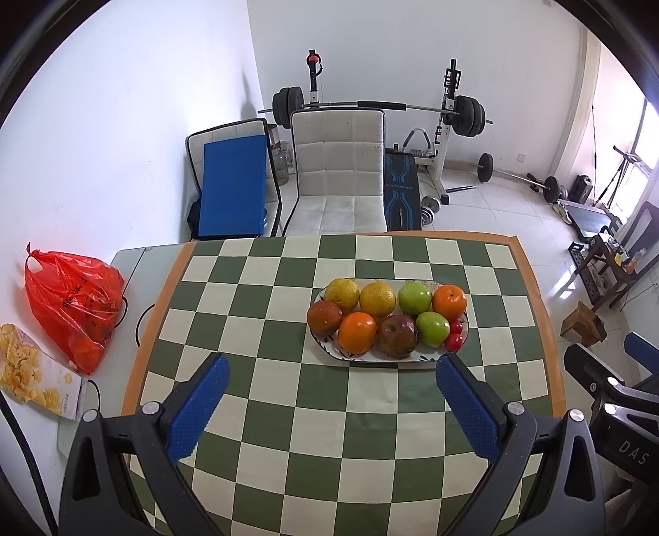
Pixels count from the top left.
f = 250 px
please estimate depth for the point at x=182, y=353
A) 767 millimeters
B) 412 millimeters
B
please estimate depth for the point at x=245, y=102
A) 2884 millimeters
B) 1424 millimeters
B
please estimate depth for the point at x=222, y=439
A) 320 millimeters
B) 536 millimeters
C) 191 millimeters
A
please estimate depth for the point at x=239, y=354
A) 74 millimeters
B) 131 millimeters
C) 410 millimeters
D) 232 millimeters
C
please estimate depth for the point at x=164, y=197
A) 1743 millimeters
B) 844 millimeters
B
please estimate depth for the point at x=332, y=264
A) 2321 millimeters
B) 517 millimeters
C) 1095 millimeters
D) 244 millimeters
B
